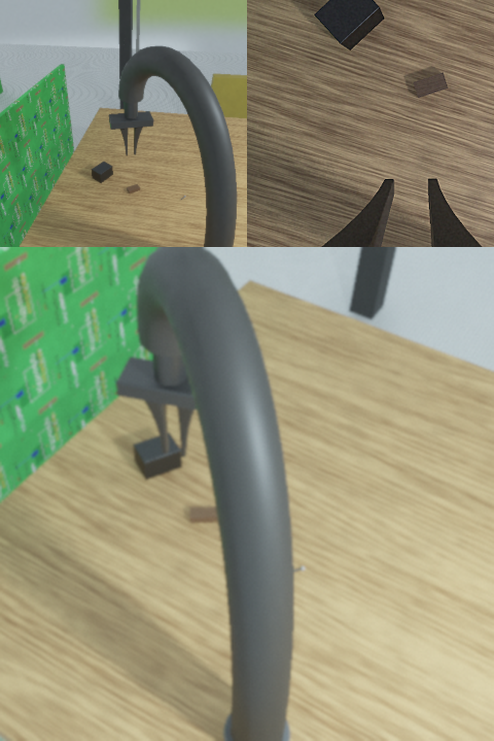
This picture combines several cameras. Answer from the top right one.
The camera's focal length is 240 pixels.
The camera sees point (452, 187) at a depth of 36.3 cm.
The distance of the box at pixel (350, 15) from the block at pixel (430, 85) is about 14.3 cm.
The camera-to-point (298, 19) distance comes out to 38.3 cm.
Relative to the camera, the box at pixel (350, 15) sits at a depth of 32.0 cm.
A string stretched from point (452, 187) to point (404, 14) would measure 27.6 cm.
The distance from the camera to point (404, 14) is 35.0 cm.
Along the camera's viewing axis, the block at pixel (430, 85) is 34.0 cm out.
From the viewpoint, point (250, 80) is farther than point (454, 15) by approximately 7.5 cm.
